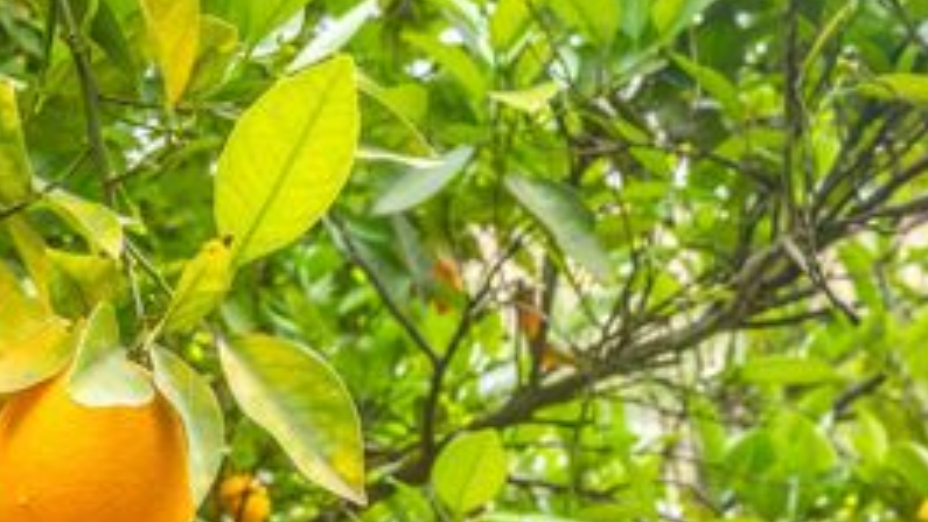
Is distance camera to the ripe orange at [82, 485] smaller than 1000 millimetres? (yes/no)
yes

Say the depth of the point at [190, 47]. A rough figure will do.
about 810 millimetres

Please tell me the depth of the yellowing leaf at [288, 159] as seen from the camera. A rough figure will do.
about 746 millimetres

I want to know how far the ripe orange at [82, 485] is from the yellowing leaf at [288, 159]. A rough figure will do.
about 130 millimetres

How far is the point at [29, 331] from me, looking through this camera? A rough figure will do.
about 771 millimetres

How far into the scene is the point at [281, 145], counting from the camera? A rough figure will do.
about 745 millimetres

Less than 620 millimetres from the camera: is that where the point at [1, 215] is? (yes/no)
no

